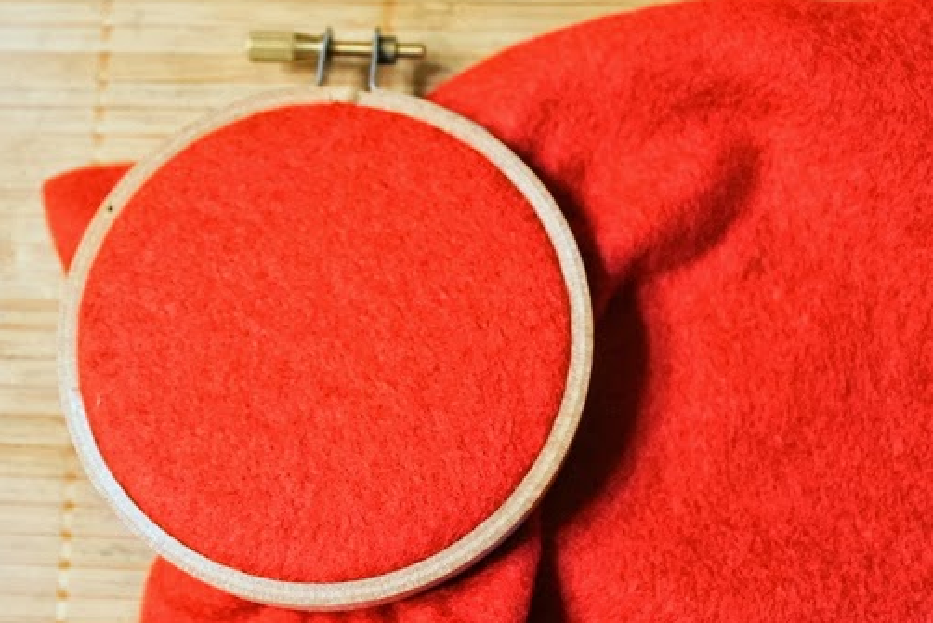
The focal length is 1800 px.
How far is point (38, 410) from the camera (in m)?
0.386
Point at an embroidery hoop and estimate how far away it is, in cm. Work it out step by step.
Location: (448, 553)
Edge pixels: (114, 508), (565, 224)
Span in the image = sqrt((565 - 114)^2 + (508 - 224)^2) = 533 px
True span: about 9.9 cm
Depth = focal length * true span / span in the image = 1800 * 9.9 / 533 = 33.4 cm
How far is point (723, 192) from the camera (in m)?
0.353
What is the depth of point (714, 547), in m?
0.346
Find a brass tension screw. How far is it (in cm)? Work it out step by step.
Location: (315, 45)
Edge pixels: (248, 45), (424, 51)
Span in the image = sqrt((424 - 248)^2 + (51 - 45)^2) = 176 px
True span: about 3.8 cm
Depth = focal length * true span / span in the image = 1800 * 3.8 / 176 = 38.9 cm
